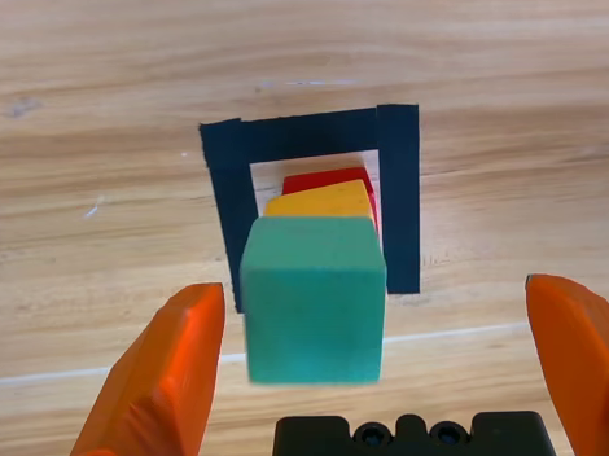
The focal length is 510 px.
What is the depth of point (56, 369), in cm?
29.1
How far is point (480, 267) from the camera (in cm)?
28.1
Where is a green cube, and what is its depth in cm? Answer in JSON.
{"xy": [312, 272], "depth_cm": 14.1}
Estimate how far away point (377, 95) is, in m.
0.235
